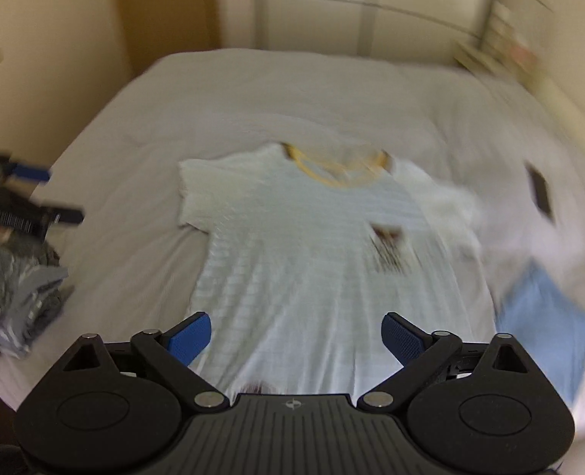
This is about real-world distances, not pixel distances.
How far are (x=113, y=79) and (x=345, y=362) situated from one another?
2.519 meters

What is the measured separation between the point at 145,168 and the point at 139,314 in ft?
1.295

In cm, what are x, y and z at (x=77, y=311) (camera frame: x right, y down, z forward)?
(-40.7, 13.6, 40.6)

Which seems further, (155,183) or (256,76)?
(256,76)

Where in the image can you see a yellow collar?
[335, 178]

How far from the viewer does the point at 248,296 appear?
0.460 metres

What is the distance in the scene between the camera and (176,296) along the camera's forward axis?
464mm

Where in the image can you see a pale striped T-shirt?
(308,252)

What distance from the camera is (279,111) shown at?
80.3 cm

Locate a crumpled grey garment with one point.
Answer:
(26, 298)

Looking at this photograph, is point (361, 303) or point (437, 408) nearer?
point (437, 408)

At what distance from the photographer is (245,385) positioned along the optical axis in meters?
0.364

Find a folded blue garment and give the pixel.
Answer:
(544, 320)

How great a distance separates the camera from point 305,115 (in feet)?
2.619

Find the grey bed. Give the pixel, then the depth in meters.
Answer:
(281, 92), 0.875 meters

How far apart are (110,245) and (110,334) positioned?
20.0 cm

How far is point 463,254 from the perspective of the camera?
530 millimetres

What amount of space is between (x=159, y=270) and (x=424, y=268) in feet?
1.667

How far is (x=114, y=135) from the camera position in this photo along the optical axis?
733 millimetres

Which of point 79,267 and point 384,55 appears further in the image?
point 384,55

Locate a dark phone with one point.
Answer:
(541, 191)

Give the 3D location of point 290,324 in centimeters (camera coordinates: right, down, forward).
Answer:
(-0.2, 13.5, 43.0)

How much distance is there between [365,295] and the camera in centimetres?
46.8
